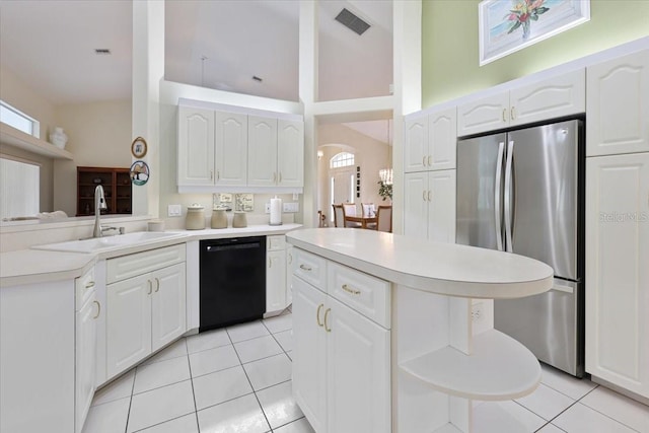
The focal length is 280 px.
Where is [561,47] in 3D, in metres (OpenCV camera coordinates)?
(1.90, -1.36, 2.28)

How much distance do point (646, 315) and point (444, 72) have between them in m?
2.77

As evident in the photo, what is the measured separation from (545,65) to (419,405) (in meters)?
2.81

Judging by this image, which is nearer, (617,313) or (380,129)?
(617,313)

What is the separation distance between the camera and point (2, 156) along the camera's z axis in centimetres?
321

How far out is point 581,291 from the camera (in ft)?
6.12

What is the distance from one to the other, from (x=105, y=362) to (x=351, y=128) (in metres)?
7.73

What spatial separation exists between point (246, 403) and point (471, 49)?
373 cm

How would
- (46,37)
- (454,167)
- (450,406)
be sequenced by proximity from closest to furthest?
(450,406), (454,167), (46,37)

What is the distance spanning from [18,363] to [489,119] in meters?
3.16

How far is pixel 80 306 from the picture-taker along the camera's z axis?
4.40ft

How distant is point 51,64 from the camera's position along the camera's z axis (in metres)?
4.11

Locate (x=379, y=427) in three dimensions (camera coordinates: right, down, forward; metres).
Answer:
(0.19, 0.71, 0.96)

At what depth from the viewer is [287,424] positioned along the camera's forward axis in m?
1.52

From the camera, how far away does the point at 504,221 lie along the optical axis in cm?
217

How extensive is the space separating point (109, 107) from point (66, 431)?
683 cm

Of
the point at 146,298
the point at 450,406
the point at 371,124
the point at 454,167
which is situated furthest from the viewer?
the point at 371,124

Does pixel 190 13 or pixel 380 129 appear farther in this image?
pixel 380 129

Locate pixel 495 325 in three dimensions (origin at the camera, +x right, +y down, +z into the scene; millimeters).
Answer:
(1414, 898, 2354)

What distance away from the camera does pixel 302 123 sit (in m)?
3.41

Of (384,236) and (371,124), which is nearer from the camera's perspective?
(384,236)

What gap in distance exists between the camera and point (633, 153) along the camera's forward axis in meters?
1.63

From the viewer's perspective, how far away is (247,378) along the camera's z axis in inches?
75.7
